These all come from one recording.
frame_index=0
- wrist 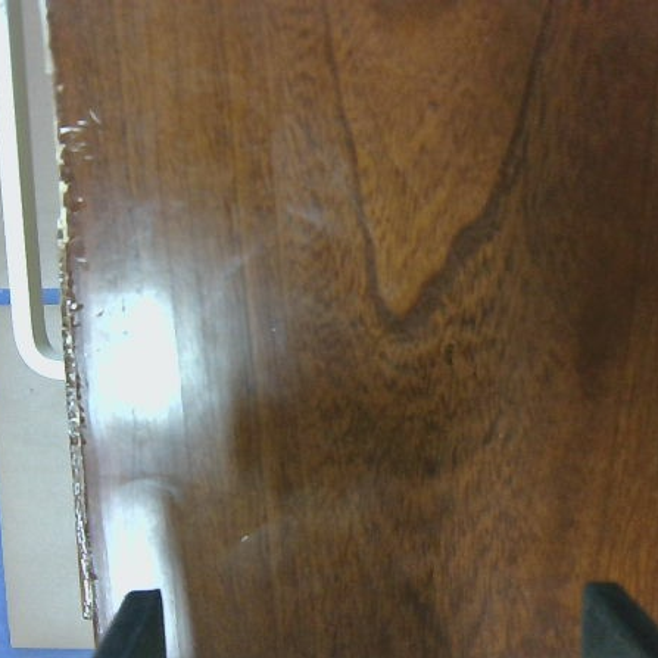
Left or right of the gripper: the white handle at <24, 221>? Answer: left
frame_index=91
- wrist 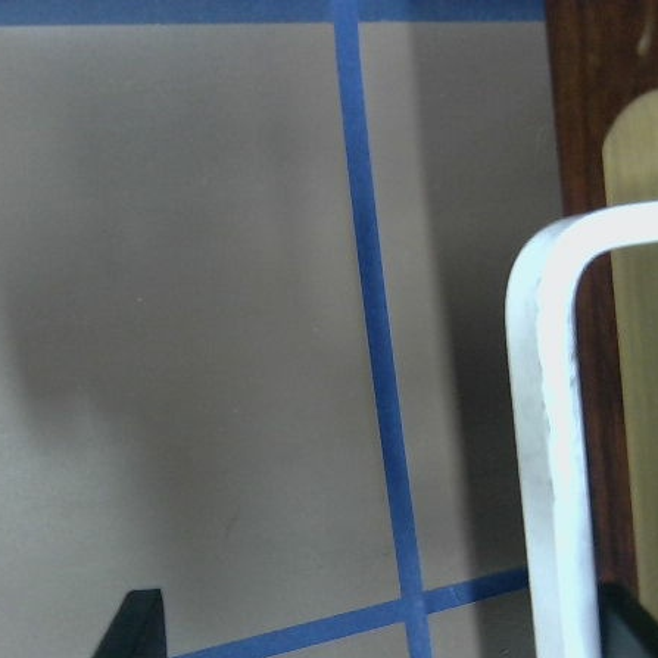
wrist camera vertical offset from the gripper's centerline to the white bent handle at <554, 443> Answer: up by 45 mm
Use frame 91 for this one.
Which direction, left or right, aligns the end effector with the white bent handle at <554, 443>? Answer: right
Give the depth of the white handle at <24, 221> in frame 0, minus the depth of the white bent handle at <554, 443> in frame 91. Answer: 138 mm
